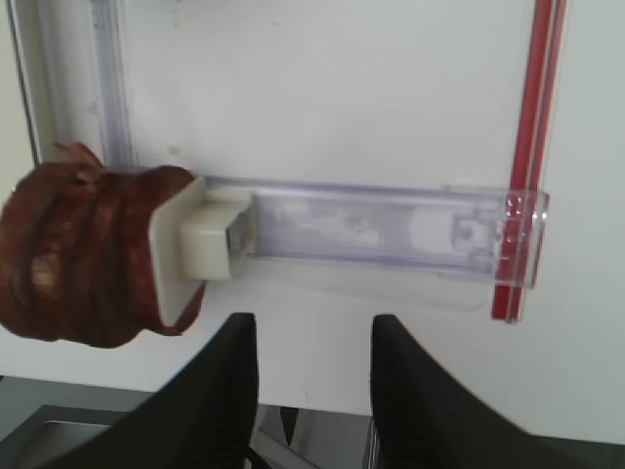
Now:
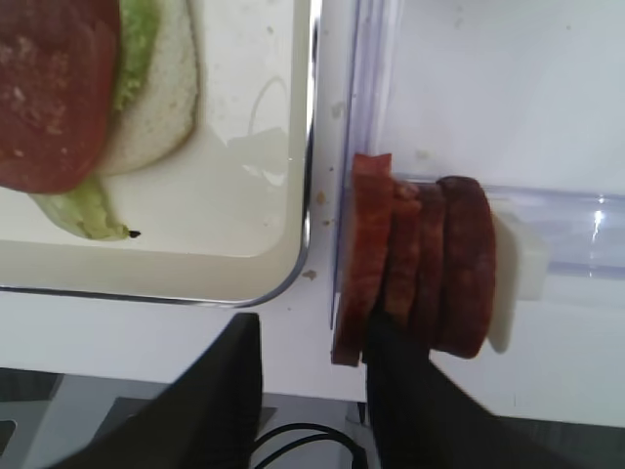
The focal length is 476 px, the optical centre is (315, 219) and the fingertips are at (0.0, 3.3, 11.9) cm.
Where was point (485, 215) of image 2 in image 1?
[159, 197]
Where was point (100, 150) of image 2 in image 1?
out of view
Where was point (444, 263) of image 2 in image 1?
[115, 241]
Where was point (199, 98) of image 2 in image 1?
out of view
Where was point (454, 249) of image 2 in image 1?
[123, 228]
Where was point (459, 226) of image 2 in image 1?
[132, 207]
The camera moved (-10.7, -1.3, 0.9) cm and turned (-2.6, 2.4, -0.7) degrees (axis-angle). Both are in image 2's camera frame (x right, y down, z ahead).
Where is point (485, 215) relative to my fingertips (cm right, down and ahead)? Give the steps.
In image 1: (159, 197)
Lens distortion: small
With the camera's turn undone = (159, 197) rotated by (2.6, -2.4, 0.7) degrees = (136, 173)
Shift in x = 136 - 485 = -349 px
Pixels from centre = 136 - 315 = -179 px
Depth = (focal length * move right - pixels from centre * move ahead) / shift = (476 * (-10.7) - (-179) * 0.9) / (-349) = (-5093.2 - (-161.1)) / (-349) = -4932.1 / (-349) = 14.1 cm
Right of the camera = (x - centre x) * depth / focal length = (485 - 315) * 14.1 / 476 = 5.0 cm
Down from the camera = (y - centre y) * depth / focal length = (215 - 219) * 14.1 / 476 = -0.1 cm
From the fingertips = (right, down, depth) - fingertips = (5.0, -0.1, 14.1) - (0.0, 3.3, 11.9) = (5.0, -3.4, 2.2) cm
Would closing now pinch that exact spot? no
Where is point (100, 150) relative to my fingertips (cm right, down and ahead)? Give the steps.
In image 1: out of view, so can't triangulate
Estimated depth ~ 16.5 cm
Right of the camera = (x - centre x) * depth / focal length = (100 - 315) * 16.5 / 476 = -7.5 cm
Down from the camera = (y - centre y) * depth / focal length = (150 - 219) * 16.5 / 476 = -2.4 cm
From the fingertips = (right, down, depth) - fingertips = (-7.5, -2.4, 16.5) - (0.0, 3.3, 11.9) = (-7.5, -5.7, 4.6) cm
Would closing now pinch that exact spot? no
